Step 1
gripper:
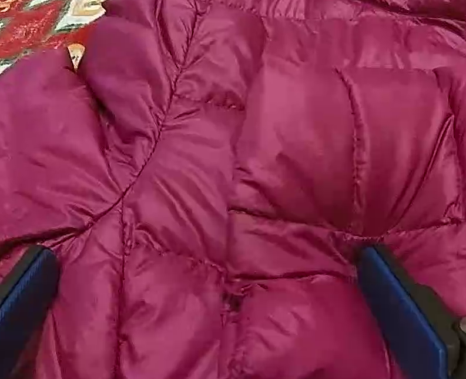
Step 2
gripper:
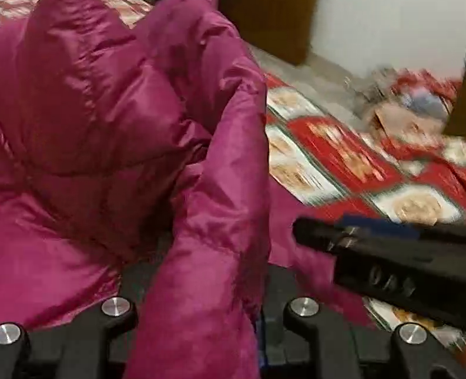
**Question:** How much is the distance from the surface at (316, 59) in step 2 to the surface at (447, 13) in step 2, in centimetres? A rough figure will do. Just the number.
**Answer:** 99

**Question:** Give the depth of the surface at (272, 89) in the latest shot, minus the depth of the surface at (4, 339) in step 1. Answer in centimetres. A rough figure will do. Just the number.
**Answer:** 46

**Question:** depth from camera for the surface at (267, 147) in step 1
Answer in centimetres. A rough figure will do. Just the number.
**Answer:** 13

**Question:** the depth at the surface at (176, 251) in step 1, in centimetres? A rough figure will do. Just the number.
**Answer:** 12

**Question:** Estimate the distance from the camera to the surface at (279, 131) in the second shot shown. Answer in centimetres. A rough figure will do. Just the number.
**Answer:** 44

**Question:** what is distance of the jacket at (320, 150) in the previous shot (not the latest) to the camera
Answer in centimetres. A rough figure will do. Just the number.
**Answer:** 12

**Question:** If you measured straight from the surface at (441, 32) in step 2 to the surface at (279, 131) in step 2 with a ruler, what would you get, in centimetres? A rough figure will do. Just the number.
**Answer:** 154

